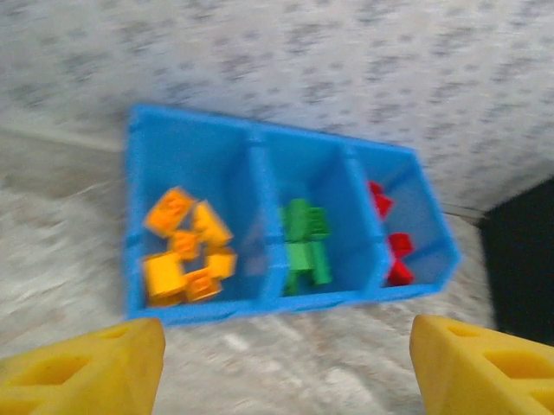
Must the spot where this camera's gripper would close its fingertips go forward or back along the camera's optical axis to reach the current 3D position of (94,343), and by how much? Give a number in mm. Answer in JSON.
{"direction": "back", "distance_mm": 19}

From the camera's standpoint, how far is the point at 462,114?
52.9 centimetres

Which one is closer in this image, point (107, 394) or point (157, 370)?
point (107, 394)

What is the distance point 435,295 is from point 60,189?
610 millimetres

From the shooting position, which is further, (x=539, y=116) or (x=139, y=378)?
(x=539, y=116)

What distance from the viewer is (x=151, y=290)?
36.1 centimetres

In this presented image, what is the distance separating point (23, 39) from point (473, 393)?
48.5 cm

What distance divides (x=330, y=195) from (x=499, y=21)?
0.31 meters

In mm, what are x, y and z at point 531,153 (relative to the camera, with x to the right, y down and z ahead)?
(474, -103, 635)

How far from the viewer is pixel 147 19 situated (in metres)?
0.36

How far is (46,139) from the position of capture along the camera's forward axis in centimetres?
44.6

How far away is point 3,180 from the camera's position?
398 millimetres

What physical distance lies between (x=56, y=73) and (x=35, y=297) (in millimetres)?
261

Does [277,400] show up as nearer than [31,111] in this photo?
Yes

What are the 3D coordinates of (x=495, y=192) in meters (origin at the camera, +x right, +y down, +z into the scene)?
(0.482, -0.035, 0.756)

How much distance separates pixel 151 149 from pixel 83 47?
0.427 ft

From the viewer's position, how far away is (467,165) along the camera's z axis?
653 millimetres

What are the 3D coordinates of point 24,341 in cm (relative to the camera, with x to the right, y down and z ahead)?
(-25.6, 13.4, 33.5)

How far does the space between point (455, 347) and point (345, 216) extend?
0.44 m

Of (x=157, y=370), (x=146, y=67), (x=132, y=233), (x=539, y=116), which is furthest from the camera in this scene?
(x=539, y=116)

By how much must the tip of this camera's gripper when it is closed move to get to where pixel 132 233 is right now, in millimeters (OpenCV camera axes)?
(-143, -10, 229)

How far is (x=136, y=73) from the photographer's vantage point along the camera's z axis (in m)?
0.41

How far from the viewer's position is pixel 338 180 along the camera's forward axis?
0.52 m

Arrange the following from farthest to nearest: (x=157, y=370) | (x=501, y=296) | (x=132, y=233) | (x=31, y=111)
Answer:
(x=501, y=296), (x=31, y=111), (x=132, y=233), (x=157, y=370)

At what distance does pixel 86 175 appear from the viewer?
44.2 centimetres

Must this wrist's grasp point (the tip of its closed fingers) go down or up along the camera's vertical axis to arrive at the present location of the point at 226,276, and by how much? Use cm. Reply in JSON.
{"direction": "down", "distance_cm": 5.3}

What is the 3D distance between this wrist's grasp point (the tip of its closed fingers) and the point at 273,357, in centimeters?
37.2
